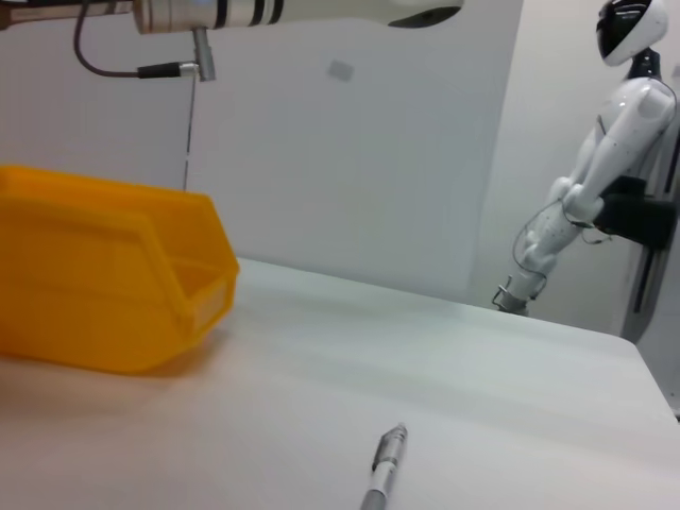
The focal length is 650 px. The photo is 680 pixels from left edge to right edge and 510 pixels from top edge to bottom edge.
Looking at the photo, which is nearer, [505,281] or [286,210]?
[286,210]

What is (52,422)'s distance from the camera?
1.285 ft

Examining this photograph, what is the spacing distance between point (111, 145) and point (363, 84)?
35.2cm

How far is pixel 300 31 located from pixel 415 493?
62.4 centimetres

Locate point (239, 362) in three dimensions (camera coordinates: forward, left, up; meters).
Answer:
(0.519, 0.075, -0.085)

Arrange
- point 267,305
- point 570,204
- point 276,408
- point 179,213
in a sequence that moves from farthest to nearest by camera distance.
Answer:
point 570,204
point 267,305
point 179,213
point 276,408

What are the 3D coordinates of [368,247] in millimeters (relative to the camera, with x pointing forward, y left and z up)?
(850, -47, 14)

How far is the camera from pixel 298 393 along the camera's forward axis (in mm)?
479

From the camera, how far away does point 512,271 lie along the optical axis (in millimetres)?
2083

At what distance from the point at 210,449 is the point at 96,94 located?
638 millimetres

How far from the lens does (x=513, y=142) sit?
2.393m

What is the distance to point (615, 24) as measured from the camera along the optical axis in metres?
1.915

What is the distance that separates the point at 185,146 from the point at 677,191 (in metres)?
1.573

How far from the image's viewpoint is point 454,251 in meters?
0.825

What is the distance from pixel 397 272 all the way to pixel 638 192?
1346mm

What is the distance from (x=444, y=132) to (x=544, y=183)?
67.72 inches

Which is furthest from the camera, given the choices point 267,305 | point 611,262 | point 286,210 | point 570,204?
point 611,262

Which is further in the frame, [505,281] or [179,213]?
[505,281]

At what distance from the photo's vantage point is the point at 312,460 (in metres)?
0.390

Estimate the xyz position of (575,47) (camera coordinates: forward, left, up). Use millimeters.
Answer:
(2292, -851, 739)

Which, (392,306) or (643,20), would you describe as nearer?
(392,306)

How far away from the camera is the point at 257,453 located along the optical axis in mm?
390

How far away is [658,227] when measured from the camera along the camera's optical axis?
1878 millimetres
